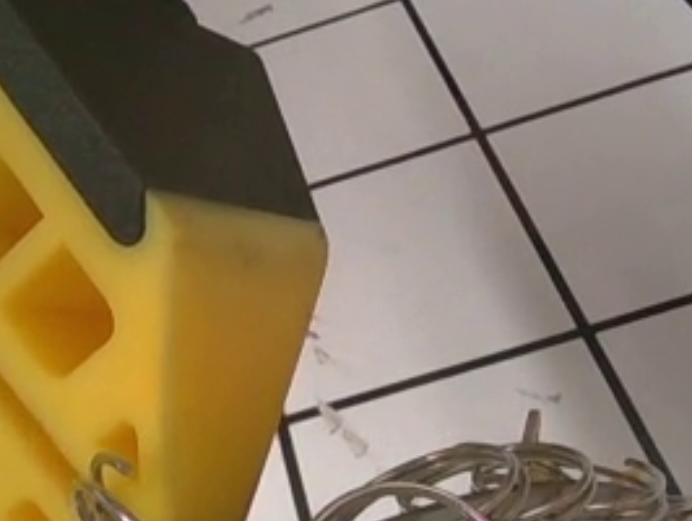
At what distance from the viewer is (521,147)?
394mm

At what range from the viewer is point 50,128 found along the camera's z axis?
92 mm

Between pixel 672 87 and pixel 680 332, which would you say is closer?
pixel 680 332

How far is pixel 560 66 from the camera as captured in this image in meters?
0.419

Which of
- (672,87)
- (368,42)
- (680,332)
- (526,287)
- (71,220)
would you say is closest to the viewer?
(71,220)

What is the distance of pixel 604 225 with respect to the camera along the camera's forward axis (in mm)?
362

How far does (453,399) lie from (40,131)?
248 millimetres

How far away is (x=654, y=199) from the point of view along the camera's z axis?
1.203ft

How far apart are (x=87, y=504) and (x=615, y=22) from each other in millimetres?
376

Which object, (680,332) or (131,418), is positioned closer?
(131,418)

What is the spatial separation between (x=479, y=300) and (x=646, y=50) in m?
0.135

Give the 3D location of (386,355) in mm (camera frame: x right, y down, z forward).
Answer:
(12, 31, 343)

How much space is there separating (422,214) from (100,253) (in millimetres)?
291

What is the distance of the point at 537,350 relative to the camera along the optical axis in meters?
0.334

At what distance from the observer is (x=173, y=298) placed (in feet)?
0.306

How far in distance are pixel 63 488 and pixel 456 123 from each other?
0.324 m

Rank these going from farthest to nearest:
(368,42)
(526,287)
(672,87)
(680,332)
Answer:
(368,42), (672,87), (526,287), (680,332)

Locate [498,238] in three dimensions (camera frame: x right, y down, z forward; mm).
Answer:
(51, -8, 367)

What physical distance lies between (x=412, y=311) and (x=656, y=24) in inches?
6.52

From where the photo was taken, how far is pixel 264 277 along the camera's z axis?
106 millimetres

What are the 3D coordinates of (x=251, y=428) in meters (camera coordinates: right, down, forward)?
(-0.010, 0.018, 0.108)

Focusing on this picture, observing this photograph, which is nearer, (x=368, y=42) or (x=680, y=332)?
(x=680, y=332)

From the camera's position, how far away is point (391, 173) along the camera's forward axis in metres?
0.397
